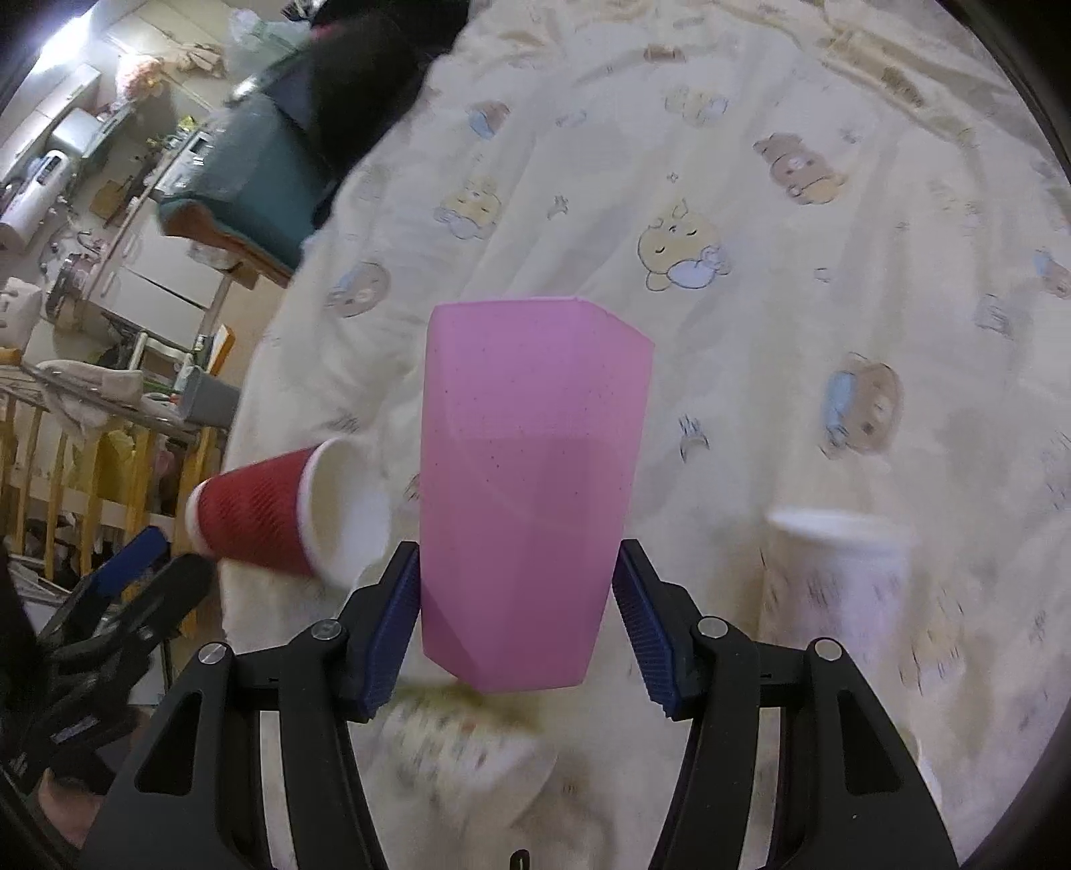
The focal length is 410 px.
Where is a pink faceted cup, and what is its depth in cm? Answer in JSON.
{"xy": [529, 496], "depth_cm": 9.0}
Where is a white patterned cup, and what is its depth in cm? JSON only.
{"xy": [837, 583], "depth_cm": 10.1}
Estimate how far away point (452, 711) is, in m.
0.167
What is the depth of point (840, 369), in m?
0.157
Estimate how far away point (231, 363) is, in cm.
153.1
